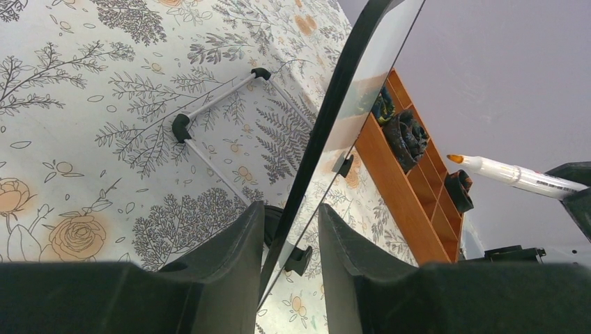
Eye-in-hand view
If you stuck a marker halfway between the marker at x=532, y=181 and the thin white support leg at x=189, y=142, which side of the marker would the thin white support leg at x=189, y=142 be on, left or right?
a. left
b. right
a
With the camera looking straight north, which compass direction, west or east, leads from the thin white support leg at x=189, y=142 toward the marker at x=532, y=181?
a. west
b. east
b
